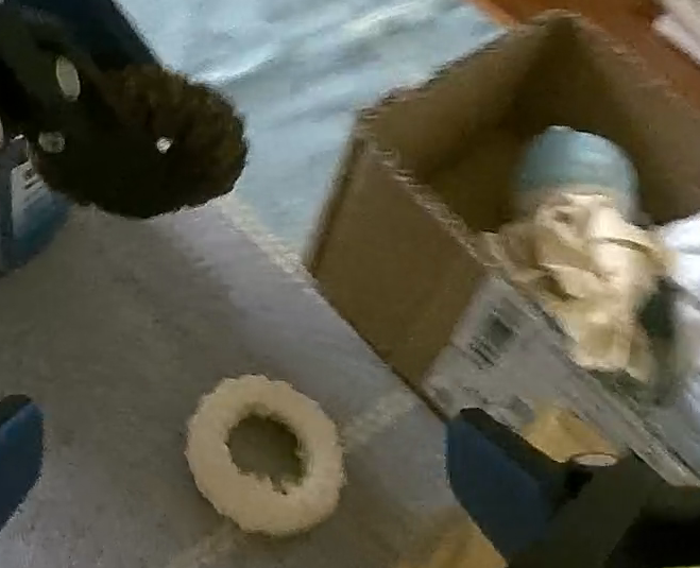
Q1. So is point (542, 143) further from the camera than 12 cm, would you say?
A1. Yes.

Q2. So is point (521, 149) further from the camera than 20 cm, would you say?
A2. Yes.

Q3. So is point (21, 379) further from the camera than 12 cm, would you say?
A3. Yes.

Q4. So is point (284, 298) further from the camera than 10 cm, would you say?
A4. Yes.

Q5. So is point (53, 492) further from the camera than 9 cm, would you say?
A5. Yes.

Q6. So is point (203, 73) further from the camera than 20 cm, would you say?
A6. Yes.

